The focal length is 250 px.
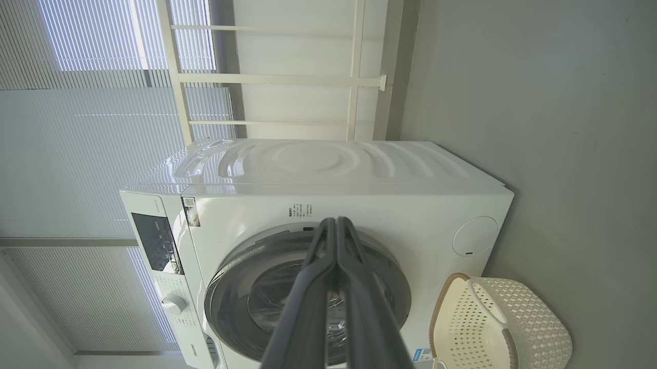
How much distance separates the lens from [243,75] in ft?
3.535

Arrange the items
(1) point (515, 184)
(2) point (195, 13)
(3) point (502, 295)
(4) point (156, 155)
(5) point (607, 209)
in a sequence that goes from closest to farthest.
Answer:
1. (5) point (607, 209)
2. (3) point (502, 295)
3. (1) point (515, 184)
4. (2) point (195, 13)
5. (4) point (156, 155)

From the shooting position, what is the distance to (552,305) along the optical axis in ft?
1.455

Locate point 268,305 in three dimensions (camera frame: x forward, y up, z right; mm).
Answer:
(595, -295, -138)

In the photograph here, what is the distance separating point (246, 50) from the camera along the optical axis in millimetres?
1078

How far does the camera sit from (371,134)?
4.231ft

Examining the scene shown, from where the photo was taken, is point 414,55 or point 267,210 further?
point 414,55

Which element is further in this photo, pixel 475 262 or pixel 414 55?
pixel 414 55

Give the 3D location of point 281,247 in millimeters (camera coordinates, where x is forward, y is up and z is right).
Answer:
(459, -119, -83)

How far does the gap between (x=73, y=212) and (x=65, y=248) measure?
26.1 centimetres

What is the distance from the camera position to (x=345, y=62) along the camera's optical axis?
44.57 inches

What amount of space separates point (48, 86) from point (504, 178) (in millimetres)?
1763

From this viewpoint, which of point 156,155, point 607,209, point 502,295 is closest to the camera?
point 607,209

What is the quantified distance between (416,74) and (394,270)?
833 mm

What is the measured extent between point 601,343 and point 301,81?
116.6 centimetres

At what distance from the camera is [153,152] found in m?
1.214

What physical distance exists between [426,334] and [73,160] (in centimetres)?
168.8

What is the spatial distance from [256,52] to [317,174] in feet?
2.743

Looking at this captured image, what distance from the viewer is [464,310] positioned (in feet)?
1.966

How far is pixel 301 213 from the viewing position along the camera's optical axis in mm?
482

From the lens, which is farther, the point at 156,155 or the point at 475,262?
the point at 156,155

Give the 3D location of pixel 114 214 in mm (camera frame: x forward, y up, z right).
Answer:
(1320, -178, -1136)

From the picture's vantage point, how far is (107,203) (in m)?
1.291
